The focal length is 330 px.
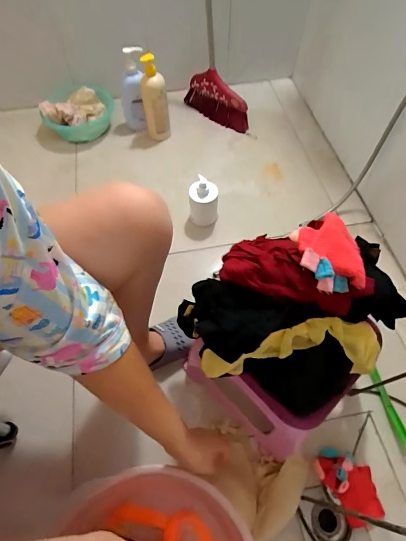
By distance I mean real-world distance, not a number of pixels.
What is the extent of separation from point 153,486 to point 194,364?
26.3cm

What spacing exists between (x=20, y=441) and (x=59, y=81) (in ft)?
4.033

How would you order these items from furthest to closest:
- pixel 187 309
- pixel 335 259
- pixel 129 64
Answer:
pixel 129 64 → pixel 187 309 → pixel 335 259

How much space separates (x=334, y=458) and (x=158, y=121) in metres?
1.109

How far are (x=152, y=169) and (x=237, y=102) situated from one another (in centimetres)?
40.6

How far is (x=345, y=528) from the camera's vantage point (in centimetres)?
66.0

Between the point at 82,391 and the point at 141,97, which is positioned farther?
the point at 141,97

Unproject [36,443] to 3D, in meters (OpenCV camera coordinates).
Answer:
(-0.378, 0.392, 0.748)

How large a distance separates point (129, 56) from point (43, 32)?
1.356 ft

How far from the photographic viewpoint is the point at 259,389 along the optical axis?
20.51 inches

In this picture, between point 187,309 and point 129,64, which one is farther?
point 129,64

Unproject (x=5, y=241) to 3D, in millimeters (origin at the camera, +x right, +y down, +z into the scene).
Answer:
(-160, -24, 268)

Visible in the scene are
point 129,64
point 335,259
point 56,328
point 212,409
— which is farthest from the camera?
point 129,64

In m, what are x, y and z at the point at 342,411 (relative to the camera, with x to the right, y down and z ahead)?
(0.323, 0.326, 0.761)

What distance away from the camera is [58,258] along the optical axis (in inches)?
13.12

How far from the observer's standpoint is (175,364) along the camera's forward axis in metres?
0.813

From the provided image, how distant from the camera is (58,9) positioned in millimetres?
1124

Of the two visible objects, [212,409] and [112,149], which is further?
[112,149]

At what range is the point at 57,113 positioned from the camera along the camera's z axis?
3.843ft

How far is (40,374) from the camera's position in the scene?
814mm

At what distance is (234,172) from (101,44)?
1.990ft

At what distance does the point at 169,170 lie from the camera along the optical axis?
1.105 metres

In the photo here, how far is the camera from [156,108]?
1115 mm
